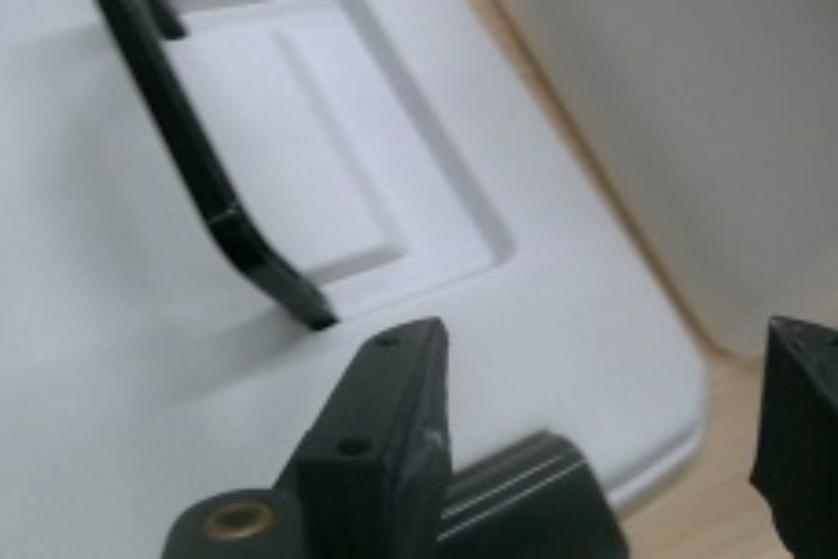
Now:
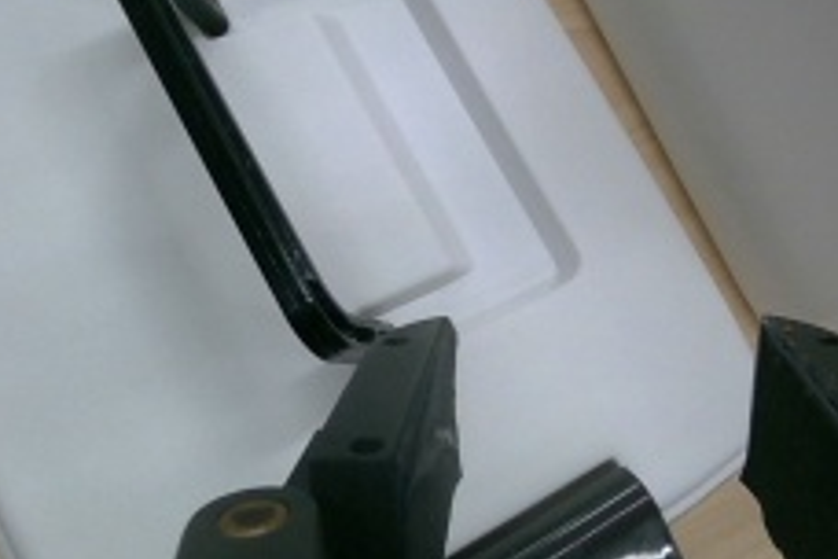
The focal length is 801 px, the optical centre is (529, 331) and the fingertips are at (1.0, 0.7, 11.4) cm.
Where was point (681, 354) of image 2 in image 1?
[621, 338]
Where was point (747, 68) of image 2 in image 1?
[673, 69]
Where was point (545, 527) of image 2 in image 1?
[470, 485]
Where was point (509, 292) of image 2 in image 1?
[447, 274]
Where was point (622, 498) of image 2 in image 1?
[554, 458]
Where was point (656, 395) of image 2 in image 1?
[595, 374]
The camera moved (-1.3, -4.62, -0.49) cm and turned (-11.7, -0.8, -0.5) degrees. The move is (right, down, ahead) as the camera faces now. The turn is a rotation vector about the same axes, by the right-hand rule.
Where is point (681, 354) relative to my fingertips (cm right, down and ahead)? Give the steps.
In image 1: (621, 338)
Lens distortion: small
Without the rotation = (621, 338) rotated by (11.7, 0.8, 0.5) degrees = (635, 173)
Shift in y = 173 - 354 = -181 px
Pixels from centre = 173 - 331 = -158 px
Depth = (focal length × move down - pixels from centre × move ahead) / shift = (801 × (-4.62) - (-158) × (-0.49)) / (-181) = (-3700.62 - 77.42) / (-181) = -3778.04 / (-181) = 20.9 cm
Right of the camera = (x - centre x) × depth / focal length = (681 - 529) × 20.9 / 801 = 4.0 cm
Down from the camera = (y - centre y) × depth / focal length = (354 - 331) × 20.9 / 801 = 0.6 cm
From the fingertips = (right, down, depth) - fingertips = (4.0, 0.6, 20.9) - (1.0, 0.7, 11.4) = (3.0, -0.1, 9.5) cm
Between the fingers? no
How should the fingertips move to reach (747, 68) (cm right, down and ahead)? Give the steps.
In image 1: (673, 69)
Lens distortion: small
Without the rotation = (673, 69) rotated by (11.7, 0.8, 0.5) degrees = (702, -128)
Shift in y = -128 - 68 = -196 px
Pixels from centre = -128 - 331 = -459 px
Depth = (focal length × move down - pixels from centre × move ahead) / shift = (801 × (-4.62) - (-459) × (-0.49)) / (-196) = (-3700.62 - 224.91) / (-196) = -3925.53 / (-196) = 20.0 cm
Right of the camera = (x - centre x) × depth / focal length = (747 - 529) × 20.0 / 801 = 5.4 cm
Down from the camera = (y - centre y) × depth / focal length = (68 - 331) × 20.0 / 801 = -6.6 cm
From the fingertips = (right, down, depth) - fingertips = (5.4, -6.6, 20.0) - (1.0, 0.7, 11.4) = (4.4, -7.3, 8.6) cm
Between the fingers? no
